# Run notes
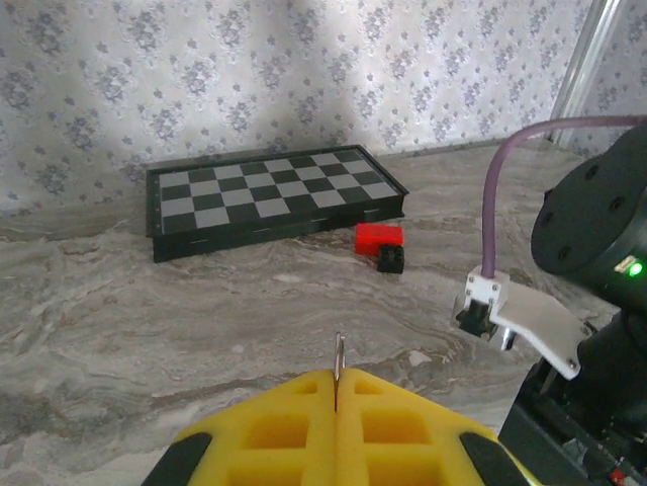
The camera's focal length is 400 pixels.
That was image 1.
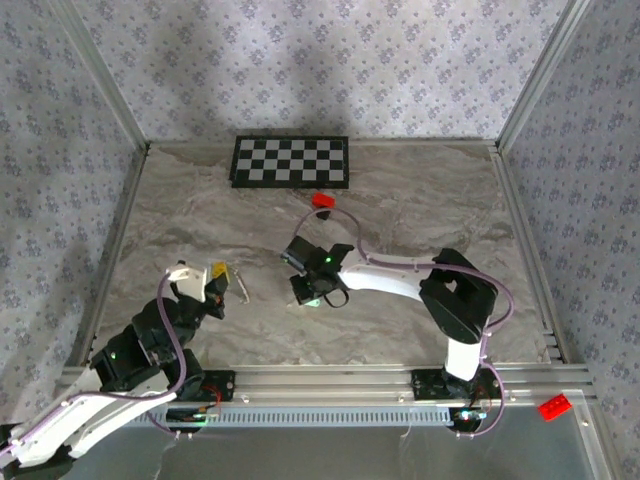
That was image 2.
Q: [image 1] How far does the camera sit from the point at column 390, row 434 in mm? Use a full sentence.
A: Measured from the camera, the point at column 390, row 434 is 73 millimetres away.
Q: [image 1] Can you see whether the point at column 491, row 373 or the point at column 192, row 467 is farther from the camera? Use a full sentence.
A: Between the point at column 491, row 373 and the point at column 192, row 467, the more distant from the lens is the point at column 491, row 373.
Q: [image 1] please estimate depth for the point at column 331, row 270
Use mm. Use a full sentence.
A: From where the picture was taken, the point at column 331, row 270 is about 497 millimetres away.
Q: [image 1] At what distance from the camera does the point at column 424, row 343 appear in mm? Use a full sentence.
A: From the lens, the point at column 424, row 343 is about 408 millimetres away.
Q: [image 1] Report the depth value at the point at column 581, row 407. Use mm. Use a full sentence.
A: In camera coordinates, the point at column 581, row 407 has a depth of 204 millimetres.
